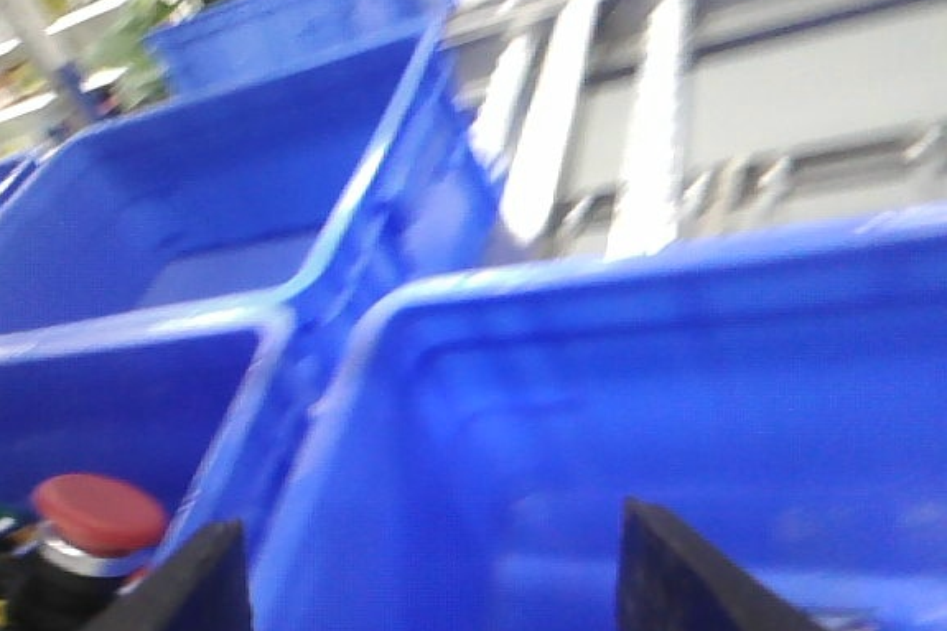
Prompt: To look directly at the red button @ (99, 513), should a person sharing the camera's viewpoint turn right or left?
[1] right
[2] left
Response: 2

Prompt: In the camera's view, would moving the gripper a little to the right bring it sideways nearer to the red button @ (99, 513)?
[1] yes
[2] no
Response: 2

